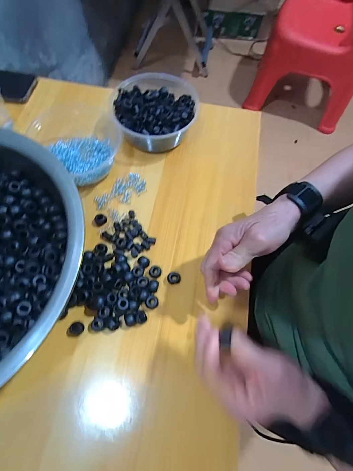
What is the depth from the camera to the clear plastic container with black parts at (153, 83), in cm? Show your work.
Edge pixels: (117, 121), (194, 121)
Actual size parallel to the image plane ≈ 13.1 cm
Size in pixels = 194 - 117 = 77 px
Focal length ≈ 260 px
Depth = focal length · actual size / size in pixels = 260 · 13.1 / 77 = 44.2 cm
